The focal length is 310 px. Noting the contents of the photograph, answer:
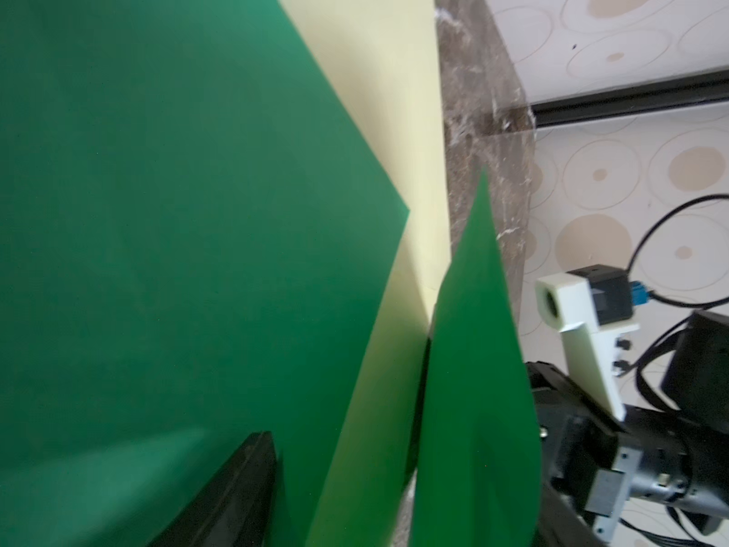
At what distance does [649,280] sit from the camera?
456 mm

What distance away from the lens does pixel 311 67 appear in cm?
10.9

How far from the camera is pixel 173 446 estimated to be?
0.270 feet

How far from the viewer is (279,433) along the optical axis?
10.8 centimetres

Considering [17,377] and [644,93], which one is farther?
[644,93]

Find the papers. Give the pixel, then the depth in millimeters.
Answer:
(130,213), 72 millimeters

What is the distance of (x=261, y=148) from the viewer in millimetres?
97

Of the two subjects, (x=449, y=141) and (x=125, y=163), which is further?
(x=449, y=141)

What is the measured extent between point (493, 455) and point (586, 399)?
0.175 metres

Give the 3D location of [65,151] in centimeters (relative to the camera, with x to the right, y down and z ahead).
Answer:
(-5.9, -2.3, 6.2)

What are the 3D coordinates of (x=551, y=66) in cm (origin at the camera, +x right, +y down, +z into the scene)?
(25.3, -26.0, 40.1)

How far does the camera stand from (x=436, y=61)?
0.607 ft

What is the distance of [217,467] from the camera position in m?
0.091

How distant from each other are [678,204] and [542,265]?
0.641 feet

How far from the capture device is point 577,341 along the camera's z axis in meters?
0.195

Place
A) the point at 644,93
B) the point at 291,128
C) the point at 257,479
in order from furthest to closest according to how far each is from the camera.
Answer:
the point at 644,93
the point at 291,128
the point at 257,479

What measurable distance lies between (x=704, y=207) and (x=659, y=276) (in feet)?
0.337
